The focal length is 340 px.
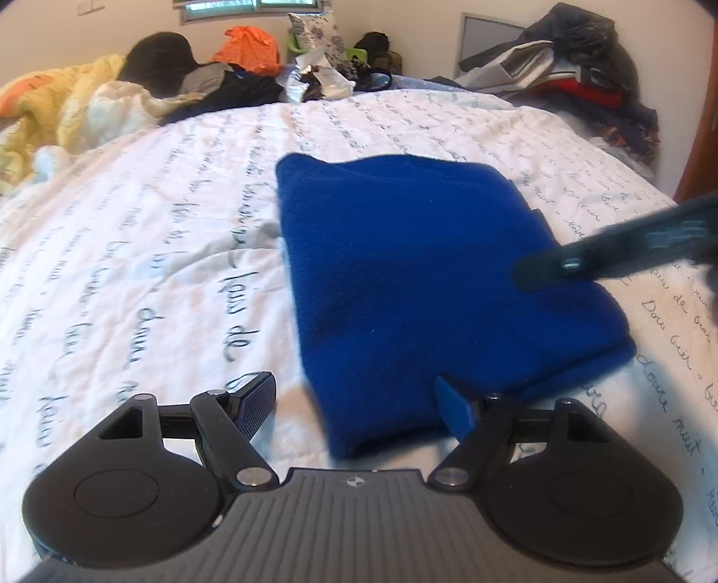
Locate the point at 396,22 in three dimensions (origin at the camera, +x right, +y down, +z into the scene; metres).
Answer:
(0.326, -2.278, 2.156)

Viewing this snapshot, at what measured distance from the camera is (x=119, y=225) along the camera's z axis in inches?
10.64

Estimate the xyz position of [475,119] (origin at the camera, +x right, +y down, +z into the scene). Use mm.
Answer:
(234, -346, 585)

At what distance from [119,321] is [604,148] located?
1.935 m

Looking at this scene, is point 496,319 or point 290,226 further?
point 290,226

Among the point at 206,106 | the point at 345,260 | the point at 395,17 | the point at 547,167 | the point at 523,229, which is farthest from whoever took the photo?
the point at 395,17

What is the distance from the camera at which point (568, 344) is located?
0.159 meters

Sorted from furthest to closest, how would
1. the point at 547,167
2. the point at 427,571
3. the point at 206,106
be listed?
the point at 206,106 → the point at 547,167 → the point at 427,571

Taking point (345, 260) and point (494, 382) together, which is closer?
point (494, 382)

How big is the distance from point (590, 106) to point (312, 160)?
171.6 cm

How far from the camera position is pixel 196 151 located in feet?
1.359

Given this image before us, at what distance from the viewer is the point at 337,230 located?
21.1cm

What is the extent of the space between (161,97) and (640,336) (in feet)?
3.477

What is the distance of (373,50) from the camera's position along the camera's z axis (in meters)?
2.239

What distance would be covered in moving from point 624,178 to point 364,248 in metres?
0.620

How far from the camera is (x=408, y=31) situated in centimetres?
214.0

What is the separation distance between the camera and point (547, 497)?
0.047m

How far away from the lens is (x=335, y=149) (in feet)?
1.328

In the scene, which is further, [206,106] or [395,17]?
[395,17]

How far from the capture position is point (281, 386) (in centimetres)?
16.0

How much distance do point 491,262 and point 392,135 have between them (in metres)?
0.340

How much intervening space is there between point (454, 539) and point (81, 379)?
0.213 metres

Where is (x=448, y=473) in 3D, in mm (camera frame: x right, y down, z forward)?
(19, 38, 61)
